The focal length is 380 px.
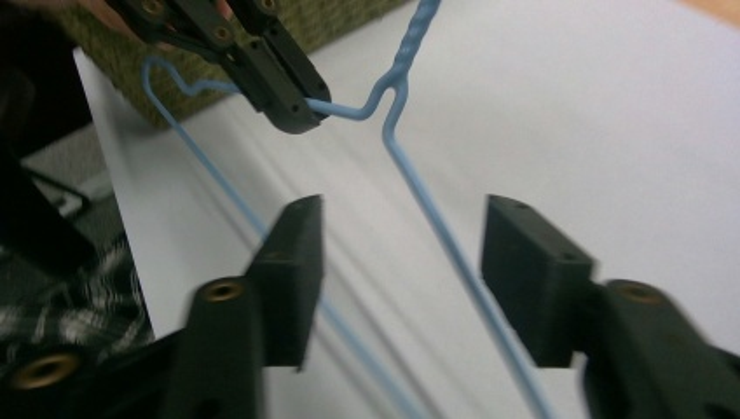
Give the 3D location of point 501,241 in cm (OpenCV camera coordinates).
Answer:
(3.3, 0.8, 9.4)

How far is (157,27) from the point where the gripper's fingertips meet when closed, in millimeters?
125

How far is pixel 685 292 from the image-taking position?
0.217m

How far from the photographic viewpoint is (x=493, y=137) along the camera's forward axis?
0.289 metres

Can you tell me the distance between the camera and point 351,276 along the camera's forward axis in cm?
25.4

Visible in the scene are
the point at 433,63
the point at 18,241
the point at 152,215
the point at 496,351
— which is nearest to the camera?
the point at 496,351

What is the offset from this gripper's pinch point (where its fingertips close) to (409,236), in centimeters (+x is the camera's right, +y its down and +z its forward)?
(1.9, 1.0, 14.9)

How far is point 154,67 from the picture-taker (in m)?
0.304

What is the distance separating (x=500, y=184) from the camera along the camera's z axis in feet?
0.882

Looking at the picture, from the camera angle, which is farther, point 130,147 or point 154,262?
point 130,147

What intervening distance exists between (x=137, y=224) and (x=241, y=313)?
0.941 ft

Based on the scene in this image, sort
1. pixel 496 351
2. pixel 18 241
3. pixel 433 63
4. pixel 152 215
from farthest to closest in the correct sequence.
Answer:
pixel 18 241, pixel 433 63, pixel 152 215, pixel 496 351

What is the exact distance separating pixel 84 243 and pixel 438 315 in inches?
17.88

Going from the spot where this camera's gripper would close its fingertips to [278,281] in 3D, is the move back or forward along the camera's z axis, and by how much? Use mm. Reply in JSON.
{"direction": "back", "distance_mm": 37}

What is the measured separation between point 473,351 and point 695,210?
169mm

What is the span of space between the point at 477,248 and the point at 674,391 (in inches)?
7.95

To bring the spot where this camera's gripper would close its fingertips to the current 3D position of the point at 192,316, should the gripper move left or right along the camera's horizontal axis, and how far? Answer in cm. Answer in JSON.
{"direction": "left", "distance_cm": 3.9}

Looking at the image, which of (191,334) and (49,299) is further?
(49,299)

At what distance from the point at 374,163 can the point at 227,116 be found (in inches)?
5.85

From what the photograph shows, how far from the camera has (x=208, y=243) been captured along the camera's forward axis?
0.929 feet

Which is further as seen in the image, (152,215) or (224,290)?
(152,215)

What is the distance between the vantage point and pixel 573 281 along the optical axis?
0.244ft

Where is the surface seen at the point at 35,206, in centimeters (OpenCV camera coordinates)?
(-35.3, -0.4, 39.8)

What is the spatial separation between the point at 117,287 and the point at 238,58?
30.9cm

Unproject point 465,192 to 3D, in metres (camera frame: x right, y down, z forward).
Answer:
(0.069, -0.013, 0.270)

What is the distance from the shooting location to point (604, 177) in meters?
0.259

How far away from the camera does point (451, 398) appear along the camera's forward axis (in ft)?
0.692
